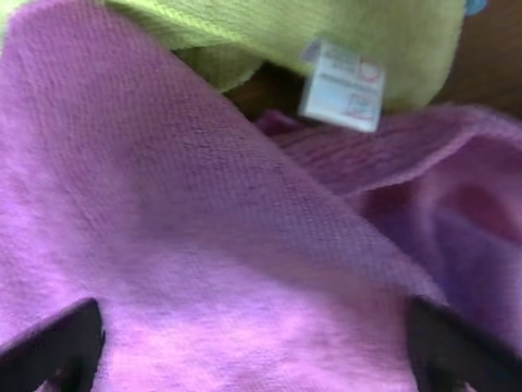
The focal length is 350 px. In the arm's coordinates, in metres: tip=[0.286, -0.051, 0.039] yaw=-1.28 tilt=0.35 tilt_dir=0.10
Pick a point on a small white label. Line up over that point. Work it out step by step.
Small white label: pixel (340, 93)
Where the gripper would land: (244, 298)
Error right in the image ≈ 0.026 m
Error up in the image ≈ 0.063 m
Image right, in the arm's axes = (cos(yaw), sin(yaw)) = (cos(-1.28), sin(-1.28)) = (0.287, -0.958)
Image up, in the arm's axes = (-sin(yaw), cos(yaw)) = (0.958, 0.287)
Move = error right × image right + error up × image up = 0.026 × (0.287, -0.958) + 0.063 × (0.958, 0.287) = (0.068, -0.007) m
New position = tip + move = (0.286, -0.051) + (0.068, -0.007) = (0.354, -0.058) m
Length of the move = √(0.068² + (-0.007)²) = 0.068 m
Lined up before moving (within 0.02 m)? 0.068 ≥ 0.02, so no
